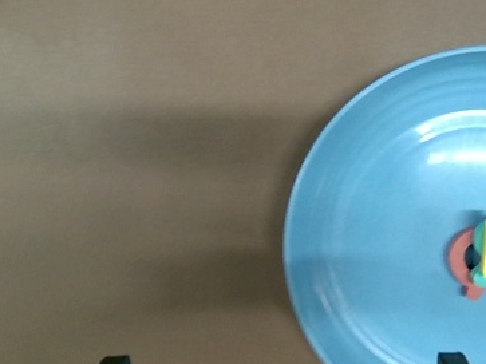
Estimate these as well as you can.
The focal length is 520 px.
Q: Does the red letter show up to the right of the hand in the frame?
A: Yep.
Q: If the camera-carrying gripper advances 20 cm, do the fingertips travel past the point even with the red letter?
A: Yep.
